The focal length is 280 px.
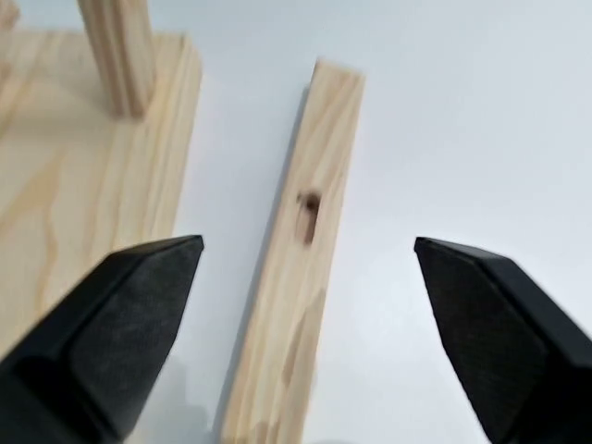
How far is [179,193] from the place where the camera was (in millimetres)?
173

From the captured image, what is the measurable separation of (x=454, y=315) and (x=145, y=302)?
3.12 inches

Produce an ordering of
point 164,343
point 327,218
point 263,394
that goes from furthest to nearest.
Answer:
point 327,218 > point 263,394 > point 164,343

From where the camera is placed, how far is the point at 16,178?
0.15m

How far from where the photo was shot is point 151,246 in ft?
0.26

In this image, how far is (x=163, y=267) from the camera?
0.245ft

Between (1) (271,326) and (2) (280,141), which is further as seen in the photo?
(2) (280,141)

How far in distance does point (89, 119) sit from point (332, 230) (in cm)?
15.4

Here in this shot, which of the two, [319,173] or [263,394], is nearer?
[263,394]

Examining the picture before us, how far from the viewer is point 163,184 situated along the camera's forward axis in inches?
6.14

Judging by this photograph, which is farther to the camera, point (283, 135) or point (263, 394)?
point (283, 135)

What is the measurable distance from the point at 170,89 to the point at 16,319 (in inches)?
5.73

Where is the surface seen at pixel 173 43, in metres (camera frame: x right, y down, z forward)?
(-0.083, -0.126, 0.185)

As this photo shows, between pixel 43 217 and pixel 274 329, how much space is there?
0.425 ft

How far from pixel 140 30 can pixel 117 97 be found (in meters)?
0.04

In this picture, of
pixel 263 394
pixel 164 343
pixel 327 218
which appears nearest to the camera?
pixel 164 343

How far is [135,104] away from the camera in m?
0.16

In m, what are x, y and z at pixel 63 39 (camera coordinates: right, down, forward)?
(-0.155, -0.128, 0.180)

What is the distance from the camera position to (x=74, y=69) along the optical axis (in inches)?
6.80

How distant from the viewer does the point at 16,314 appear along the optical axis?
128mm

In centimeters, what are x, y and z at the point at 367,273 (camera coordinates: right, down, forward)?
(4.0, 2.2, 16.5)

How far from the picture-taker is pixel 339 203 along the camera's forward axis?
0.540ft

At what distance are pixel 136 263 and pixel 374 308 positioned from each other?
0.417 ft
